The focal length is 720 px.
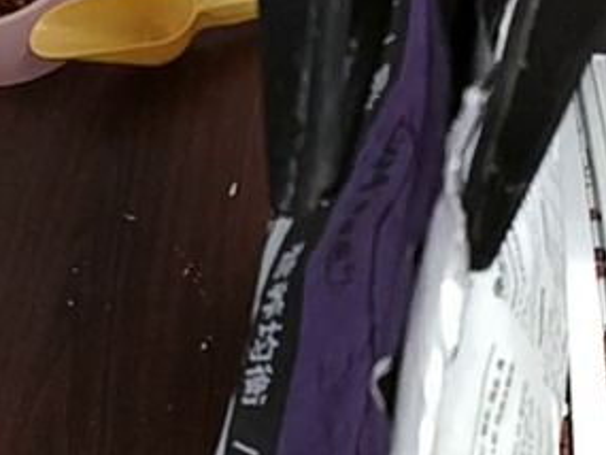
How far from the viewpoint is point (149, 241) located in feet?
1.446

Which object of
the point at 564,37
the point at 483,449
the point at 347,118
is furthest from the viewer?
the point at 483,449

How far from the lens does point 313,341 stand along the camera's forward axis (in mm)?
121

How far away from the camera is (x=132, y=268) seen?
0.432 meters

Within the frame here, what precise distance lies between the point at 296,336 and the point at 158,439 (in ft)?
0.930

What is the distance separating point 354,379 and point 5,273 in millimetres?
388

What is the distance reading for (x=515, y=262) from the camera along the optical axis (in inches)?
5.96

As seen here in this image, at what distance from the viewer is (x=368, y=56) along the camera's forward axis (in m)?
0.105

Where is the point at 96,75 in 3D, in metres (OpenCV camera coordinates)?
(-0.155, -0.111, 0.513)

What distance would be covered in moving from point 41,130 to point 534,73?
47.0 centimetres

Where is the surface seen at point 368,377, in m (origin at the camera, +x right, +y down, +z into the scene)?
(0.010, 0.022, 0.104)

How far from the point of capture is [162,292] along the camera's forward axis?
42.3cm

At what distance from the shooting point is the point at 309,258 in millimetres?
132

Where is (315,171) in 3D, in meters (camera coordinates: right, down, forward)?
(0.002, -0.008, 0.096)

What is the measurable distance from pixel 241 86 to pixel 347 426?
41.3 cm

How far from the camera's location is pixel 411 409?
89 mm

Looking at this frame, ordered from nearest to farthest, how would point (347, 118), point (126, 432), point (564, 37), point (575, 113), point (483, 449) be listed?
point (564, 37) < point (347, 118) < point (483, 449) < point (126, 432) < point (575, 113)

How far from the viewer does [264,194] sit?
1.473 feet

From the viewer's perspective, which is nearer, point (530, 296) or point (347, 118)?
point (347, 118)

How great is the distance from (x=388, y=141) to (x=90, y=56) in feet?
1.305

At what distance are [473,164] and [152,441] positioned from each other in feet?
1.095

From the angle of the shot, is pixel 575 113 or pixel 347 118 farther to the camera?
pixel 575 113

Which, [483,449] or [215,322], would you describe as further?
[215,322]
